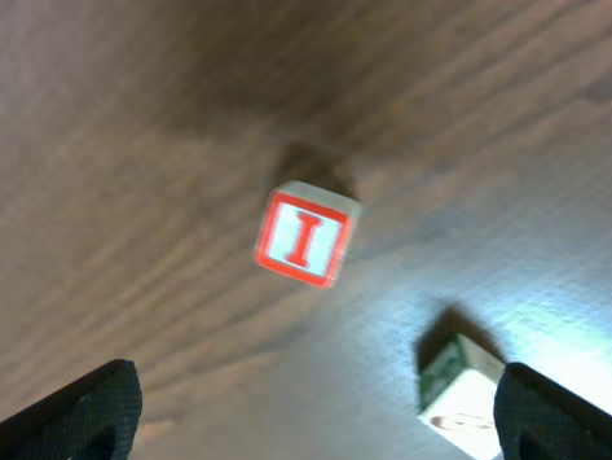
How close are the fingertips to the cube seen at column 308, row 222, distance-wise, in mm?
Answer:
From the fingertips, the distance to the cube seen at column 308, row 222 comes to 66 millimeters.
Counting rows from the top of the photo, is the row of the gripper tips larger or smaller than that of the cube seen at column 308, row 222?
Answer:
The row number is larger for the gripper tips.
